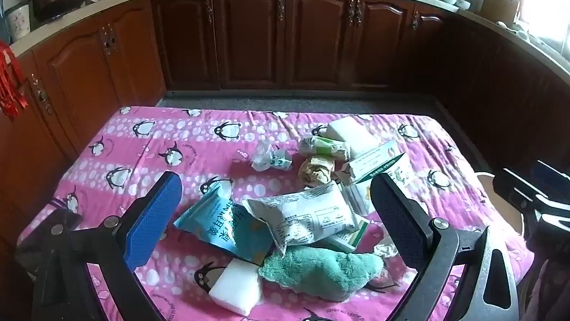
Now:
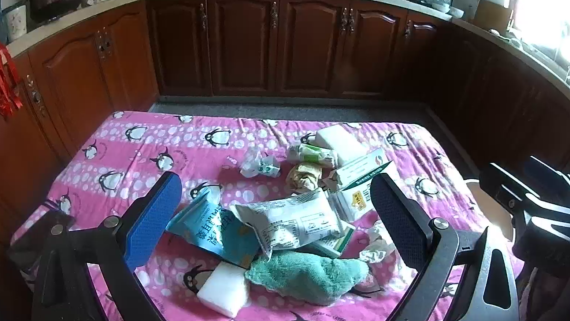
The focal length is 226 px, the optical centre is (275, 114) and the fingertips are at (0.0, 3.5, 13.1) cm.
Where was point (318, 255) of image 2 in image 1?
[333, 250]
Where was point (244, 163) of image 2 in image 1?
[255, 156]
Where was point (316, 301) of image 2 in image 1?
[331, 297]
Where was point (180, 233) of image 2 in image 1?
[190, 230]
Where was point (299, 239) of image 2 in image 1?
[313, 234]
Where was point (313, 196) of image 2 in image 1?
[327, 190]
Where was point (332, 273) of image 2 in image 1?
[347, 268]
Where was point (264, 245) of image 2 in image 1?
[278, 240]
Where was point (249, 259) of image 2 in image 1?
[262, 255]
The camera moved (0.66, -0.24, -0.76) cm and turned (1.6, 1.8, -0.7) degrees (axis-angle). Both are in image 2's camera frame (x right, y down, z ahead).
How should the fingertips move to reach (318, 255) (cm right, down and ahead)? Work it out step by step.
In image 1: (333, 250)
Lens distortion: too large to triangulate
Depth by eye ~ 24.2 cm
Right of the camera ~ 5.4 cm
Down from the camera ~ 17.8 cm
From the fingertips = (right, down, depth) - fingertips = (5.4, 17.8, 24.2) - (0.0, 3.5, 13.1) = (5.4, 14.3, 11.1) cm
Would the fingertips close on that exact spot? no
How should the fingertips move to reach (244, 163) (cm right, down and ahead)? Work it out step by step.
In image 1: (255, 156)
Lens distortion: small
With the camera's turn undone = (255, 156) rotated by (-1.6, -1.8, 0.7) degrees = (247, 162)
Disparity in x = 247 - 244 = 3 px, too small to triangulate
Depth by eye ~ 34.9 cm
Right of the camera ~ -4.9 cm
Down from the camera ~ 7.8 cm
From the fingertips = (right, down, depth) - fingertips = (-4.9, 7.8, 34.9) - (0.0, 3.5, 13.1) = (-4.9, 4.3, 21.8) cm
Would the fingertips close on that exact spot? no
